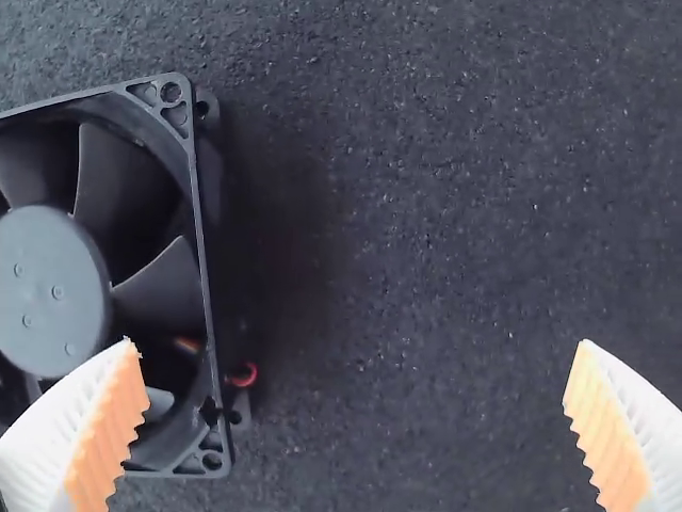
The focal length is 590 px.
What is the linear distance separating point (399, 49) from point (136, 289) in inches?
3.54

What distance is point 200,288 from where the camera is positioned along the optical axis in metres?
0.13

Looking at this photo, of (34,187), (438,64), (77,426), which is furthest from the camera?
(438,64)

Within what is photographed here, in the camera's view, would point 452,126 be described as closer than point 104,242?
No

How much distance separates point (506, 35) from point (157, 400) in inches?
5.16

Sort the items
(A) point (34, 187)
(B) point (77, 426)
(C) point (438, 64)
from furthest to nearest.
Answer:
(C) point (438, 64)
(A) point (34, 187)
(B) point (77, 426)

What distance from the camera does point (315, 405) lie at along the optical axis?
16.0 cm

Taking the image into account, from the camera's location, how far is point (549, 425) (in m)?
0.16

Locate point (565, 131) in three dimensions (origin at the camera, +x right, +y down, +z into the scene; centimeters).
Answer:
(6.0, -3.8, 14.9)

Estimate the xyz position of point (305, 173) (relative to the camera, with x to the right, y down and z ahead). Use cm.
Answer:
(-1.1, -2.5, 15.0)

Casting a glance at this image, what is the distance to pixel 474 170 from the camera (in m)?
0.15

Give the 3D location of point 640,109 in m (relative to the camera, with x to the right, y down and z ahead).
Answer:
(0.086, -0.047, 0.147)

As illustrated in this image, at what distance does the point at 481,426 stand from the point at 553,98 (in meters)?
0.10

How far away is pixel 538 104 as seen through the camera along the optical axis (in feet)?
0.48

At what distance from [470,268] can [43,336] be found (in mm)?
113

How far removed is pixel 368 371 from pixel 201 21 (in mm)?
107

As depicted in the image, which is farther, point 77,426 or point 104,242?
point 104,242

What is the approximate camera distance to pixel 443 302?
156 mm

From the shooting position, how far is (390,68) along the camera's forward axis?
146mm

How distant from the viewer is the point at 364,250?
154 millimetres

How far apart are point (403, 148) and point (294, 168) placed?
29 millimetres

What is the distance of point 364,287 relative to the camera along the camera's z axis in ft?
0.51
